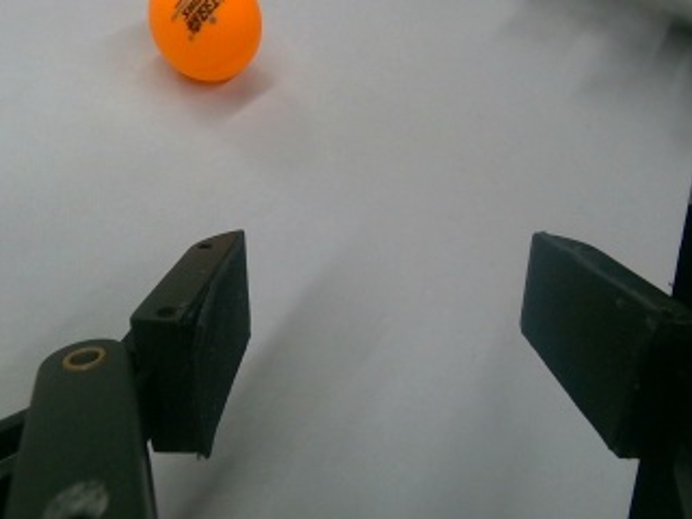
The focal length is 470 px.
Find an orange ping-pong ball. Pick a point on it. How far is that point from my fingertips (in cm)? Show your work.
Where the fingertips would meet: pixel (382, 286), depth ~ 11.2 cm
Orange ping-pong ball: pixel (206, 31), depth ~ 15.5 cm
Forward = object depth - fingertip depth = 15.5 - 11.2 = 4.3 cm
Right of the fingertips ~ -5.4 cm
Down from the fingertips ~ -8.2 cm
Distance = sqrt(forward**2 + right**2 + down**2) = sqrt(4.3**2 + (-5.4)**2 + (-8.2)**2) = 10.7 cm
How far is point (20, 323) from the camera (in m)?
0.124
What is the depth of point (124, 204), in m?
0.149
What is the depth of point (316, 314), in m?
0.146
